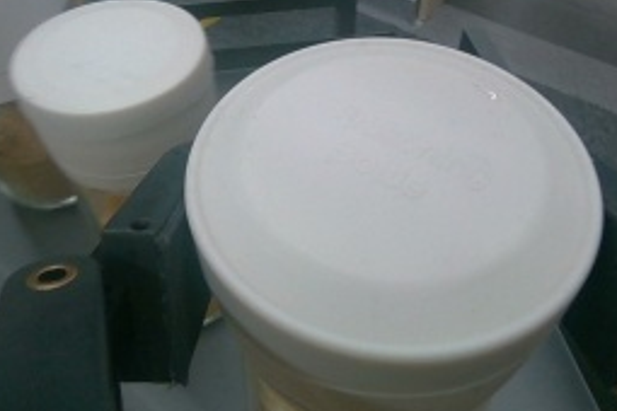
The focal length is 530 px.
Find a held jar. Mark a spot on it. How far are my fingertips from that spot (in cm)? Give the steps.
Where the fingertips would meet: pixel (368, 169), depth ≈ 11.2 cm
Held jar: pixel (395, 199), depth ≈ 7.2 cm
Forward = object depth - fingertip depth = 7.2 - 11.2 = -4.0 cm
Right of the fingertips ≈ 0.1 cm
Down from the fingertips ≈ 0.2 cm
Total distance = √(forward² + right² + down²) = √((-4.0)² + 0.1² + 0.2²) = 4.0 cm
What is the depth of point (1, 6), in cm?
17.0
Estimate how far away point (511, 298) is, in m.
0.063
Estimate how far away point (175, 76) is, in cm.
13.2
